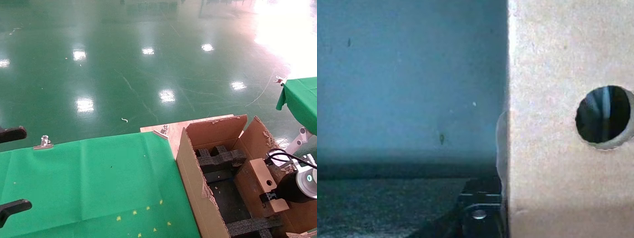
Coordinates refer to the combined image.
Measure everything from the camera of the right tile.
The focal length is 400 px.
> Depth of the box at <597, 44> from the viewer, in m? Tell me briefly.
0.111 m from the camera.
> What's the distance from my viewpoint to point <403, 183>, in m? Tell me briefly.
Close to 0.289 m.
> In this picture, how far from the camera is point <618, 64>, in m? Tell me briefly.
Maybe 0.111 m.
> Depth to point <480, 15>, please. Give it in m. Answer in a sentence.
It's roughly 0.278 m from the lens.
> Depth comparison between point <623, 23> and point <360, 183>: which is farther? Answer in a sentence.
Point <360, 183> is the more distant one.
